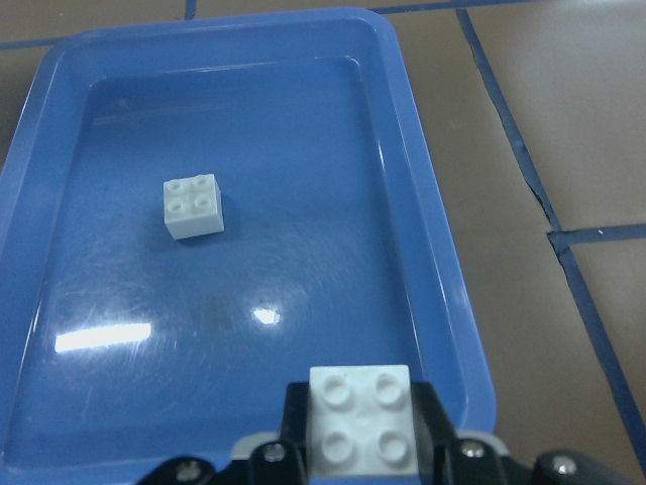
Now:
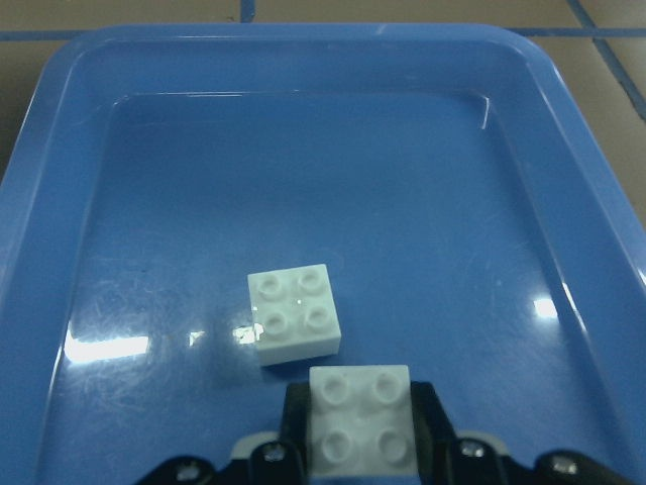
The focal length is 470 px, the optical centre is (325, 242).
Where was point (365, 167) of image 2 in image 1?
[260, 116]
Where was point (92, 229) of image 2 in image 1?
[75, 167]
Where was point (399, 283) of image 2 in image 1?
[270, 188]
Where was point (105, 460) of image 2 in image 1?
[79, 291]
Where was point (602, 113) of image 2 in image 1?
[446, 65]
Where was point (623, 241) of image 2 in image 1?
[408, 147]
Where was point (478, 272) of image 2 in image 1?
[326, 178]
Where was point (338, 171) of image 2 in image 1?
[240, 120]
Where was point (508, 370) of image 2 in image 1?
[333, 235]
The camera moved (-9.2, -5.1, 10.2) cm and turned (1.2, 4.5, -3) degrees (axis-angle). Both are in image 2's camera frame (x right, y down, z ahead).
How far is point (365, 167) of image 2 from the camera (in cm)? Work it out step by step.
In image 1: (260, 116)
Lens distortion: small
Corrected for the turn = (260, 116) rotated by (-1.2, -4.5, 3) degrees = (229, 121)
Parallax in x = 229 - 365 = -136 px
Pixels from centre = 229 - 325 = -96 px
Depth = (focal length * move right - pixels from centre * move ahead) / parallax = (470 * (-9.2) - (-96) * 10.2) / (-136) = (-4324 - (-979.2)) / (-136) = -3344.8 / (-136) = 24.6 cm
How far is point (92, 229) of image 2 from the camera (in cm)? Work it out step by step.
In image 1: (75, 167)
Lens distortion: small
Corrected for the turn = (75, 167) rotated by (-1.2, -4.5, 3) degrees = (31, 159)
Parallax in y = 159 - 229 = -70 px
Pixels from centre = 159 - 242 = -83 px
Depth = (focal length * move down - pixels from centre * move ahead) / parallax = (470 * (-5.1) - (-83) * 10.2) / (-70) = (-2397 - (-846.6)) / (-70) = -1550.4 / (-70) = 22.1 cm
